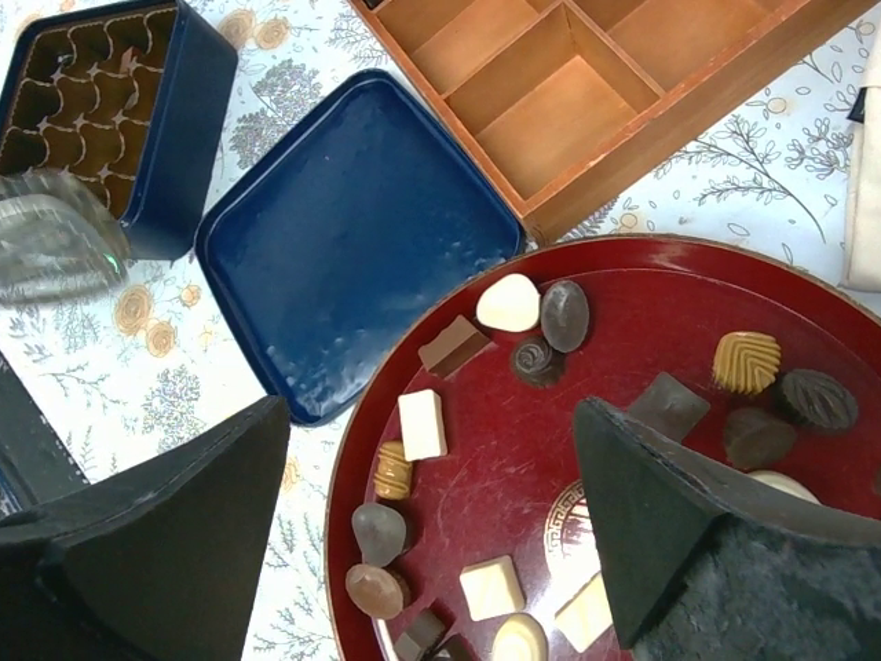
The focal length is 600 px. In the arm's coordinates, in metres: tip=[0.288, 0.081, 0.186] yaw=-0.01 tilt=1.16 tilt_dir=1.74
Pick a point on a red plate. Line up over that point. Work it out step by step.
Red plate: pixel (677, 289)
Spot straight below the gripper: (560, 450)
Offset right in the image ≈ 0.064 m
Offset up in the image ≈ 0.078 m
Image right, in the arm's axes = (cos(yaw), sin(yaw)) = (cos(-0.01), sin(-0.01)) = (1.000, -0.010)
Image up, in the arm's axes = (-sin(yaw), cos(yaw)) = (0.010, 1.000)
Move = offset right · image right + offset up · image up = 0.064 · (1.000, -0.010) + 0.078 · (0.010, 1.000) = (0.065, 0.077) m
Goal = tip + move = (0.288, 0.081) + (0.065, 0.077) = (0.353, 0.158) m
Distance to move = √(0.065² + 0.077²) = 0.101 m
Lined up before the move (within 0.02 m)? 0.101 ≥ 0.02, so no
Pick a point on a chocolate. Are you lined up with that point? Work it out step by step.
Chocolate: pixel (757, 434)
Spot straight below the gripper: (560, 450)
Offset right in the image ≈ 0.090 m
Offset up in the image ≈ 0.003 m
Image right, in the arm's axes = (cos(yaw), sin(yaw)) = (cos(-0.01), sin(-0.01)) = (1.000, -0.010)
Image up, in the arm's axes = (-sin(yaw), cos(yaw)) = (0.010, 1.000)
Move = offset right · image right + offset up · image up = 0.090 · (1.000, -0.010) + 0.003 · (0.010, 1.000) = (0.090, 0.002) m
Goal = tip + move = (0.288, 0.081) + (0.090, 0.002) = (0.378, 0.083) m
Distance to move = √(0.090² + 0.002²) = 0.090 m
Lined up (within 0.02 m)? 0.090 ≥ 0.02, so no
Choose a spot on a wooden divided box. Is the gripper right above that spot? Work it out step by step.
Wooden divided box: pixel (571, 86)
Spot straight below the gripper: (560, 450)
Offset right in the image ≈ 0.020 m
Offset up in the image ≈ 0.210 m
Image right, in the arm's axes = (cos(yaw), sin(yaw)) = (cos(-0.01), sin(-0.01)) = (1.000, -0.010)
Image up, in the arm's axes = (-sin(yaw), cos(yaw)) = (0.010, 1.000)
Move = offset right · image right + offset up · image up = 0.020 · (1.000, -0.010) + 0.210 · (0.010, 1.000) = (0.022, 0.210) m
Goal = tip + move = (0.288, 0.081) + (0.022, 0.210) = (0.310, 0.291) m
Distance to move = √(0.022² + 0.210²) = 0.211 m
Lined up (within 0.02 m)? 0.211 ≥ 0.02, so no
